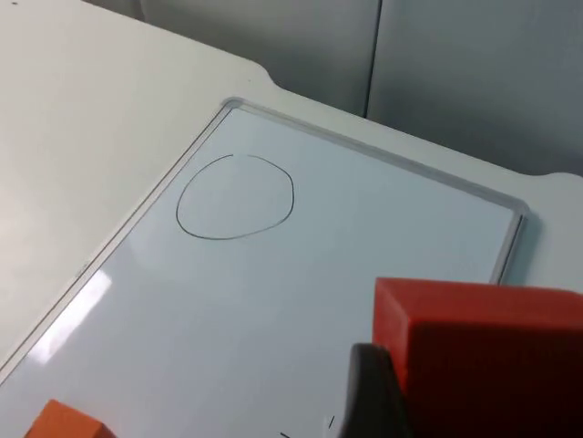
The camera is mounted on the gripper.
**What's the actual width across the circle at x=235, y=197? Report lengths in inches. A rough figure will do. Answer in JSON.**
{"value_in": 5}

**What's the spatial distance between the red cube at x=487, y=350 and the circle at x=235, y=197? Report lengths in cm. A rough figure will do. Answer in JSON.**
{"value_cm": 55}

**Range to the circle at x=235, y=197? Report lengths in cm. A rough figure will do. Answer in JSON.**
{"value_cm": 63}

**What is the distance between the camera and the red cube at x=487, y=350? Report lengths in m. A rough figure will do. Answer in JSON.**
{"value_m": 0.10}

